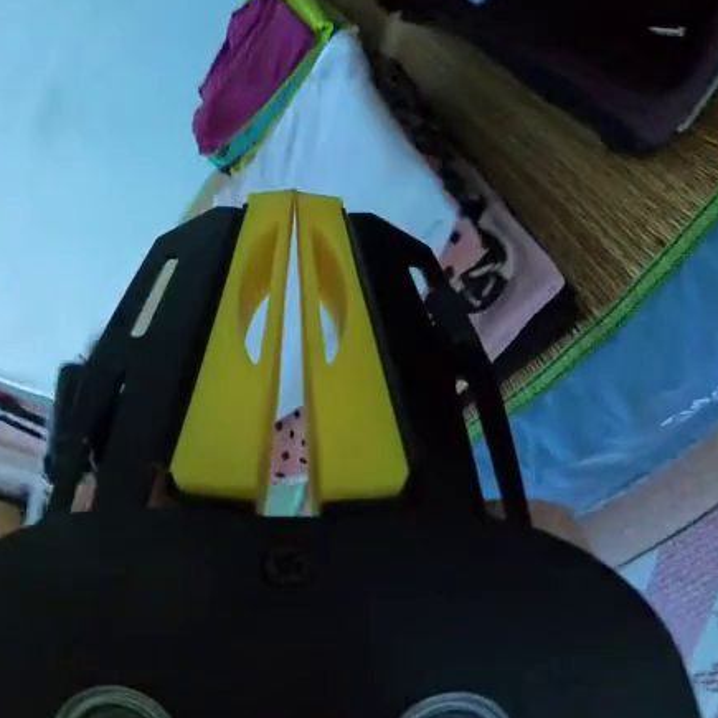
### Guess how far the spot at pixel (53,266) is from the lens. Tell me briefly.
The spot at pixel (53,266) has a depth from the camera of 159 centimetres.

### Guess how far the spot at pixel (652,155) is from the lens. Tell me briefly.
The spot at pixel (652,155) has a depth from the camera of 35 centimetres.

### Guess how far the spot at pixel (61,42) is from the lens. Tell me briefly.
The spot at pixel (61,42) has a depth from the camera of 92 centimetres.

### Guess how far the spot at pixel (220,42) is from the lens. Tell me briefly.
The spot at pixel (220,42) has a depth from the camera of 107 centimetres.

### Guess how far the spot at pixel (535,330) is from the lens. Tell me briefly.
The spot at pixel (535,330) has a depth from the camera of 41 centimetres.

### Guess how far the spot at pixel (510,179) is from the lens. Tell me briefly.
The spot at pixel (510,179) has a depth from the camera of 48 centimetres.

